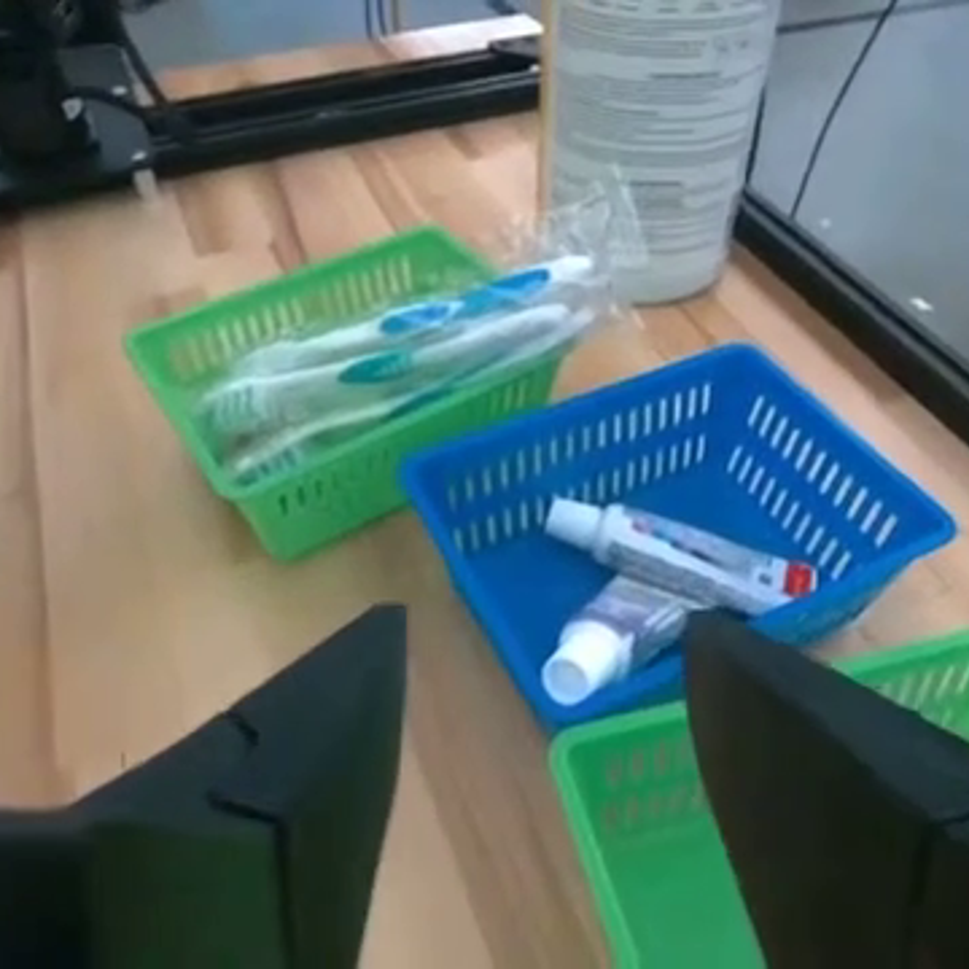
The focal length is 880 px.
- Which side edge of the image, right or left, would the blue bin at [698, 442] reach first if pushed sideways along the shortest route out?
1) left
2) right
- 2
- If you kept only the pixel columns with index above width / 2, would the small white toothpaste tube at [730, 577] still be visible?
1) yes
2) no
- 1
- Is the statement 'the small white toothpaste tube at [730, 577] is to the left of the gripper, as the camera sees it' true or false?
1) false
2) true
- 1
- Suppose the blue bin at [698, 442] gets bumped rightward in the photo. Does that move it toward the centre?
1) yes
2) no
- 2
